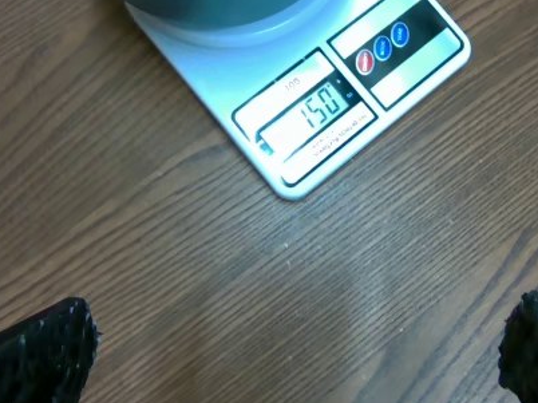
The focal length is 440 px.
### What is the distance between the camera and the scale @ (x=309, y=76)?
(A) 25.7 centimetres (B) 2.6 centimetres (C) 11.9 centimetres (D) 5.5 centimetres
(A)

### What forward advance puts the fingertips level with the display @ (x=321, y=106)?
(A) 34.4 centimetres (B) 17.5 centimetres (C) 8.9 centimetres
(B)

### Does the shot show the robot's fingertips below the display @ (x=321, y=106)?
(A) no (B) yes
(B)

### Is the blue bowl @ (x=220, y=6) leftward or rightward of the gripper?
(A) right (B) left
(B)

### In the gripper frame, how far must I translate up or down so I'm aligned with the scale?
0.9 centimetres up

